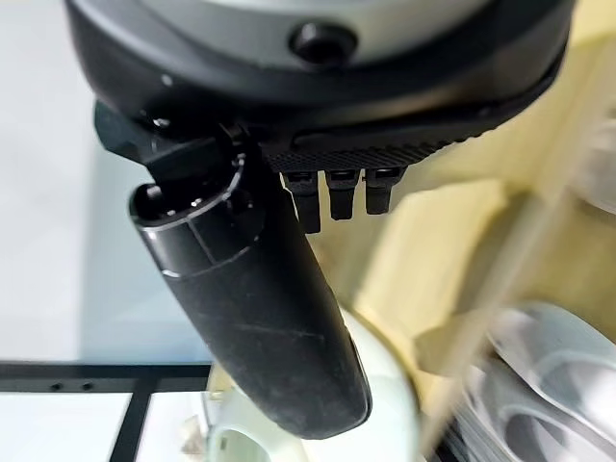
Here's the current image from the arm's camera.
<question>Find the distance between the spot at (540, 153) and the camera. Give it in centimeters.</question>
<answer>about 13 cm</answer>
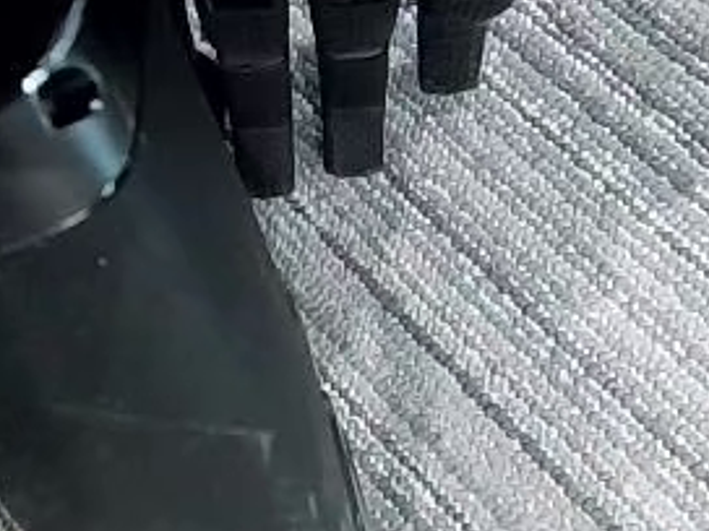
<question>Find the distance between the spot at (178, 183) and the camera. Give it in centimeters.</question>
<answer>about 7 cm</answer>
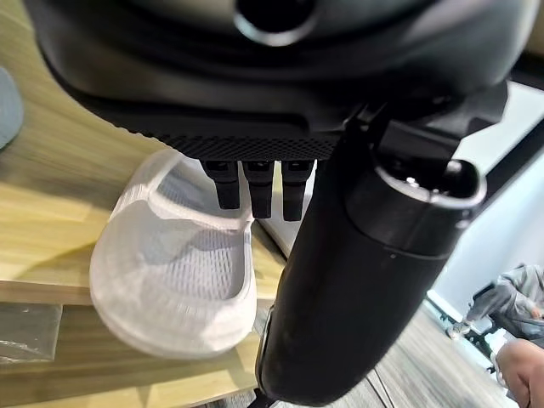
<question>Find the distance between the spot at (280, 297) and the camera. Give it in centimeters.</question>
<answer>about 8 cm</answer>
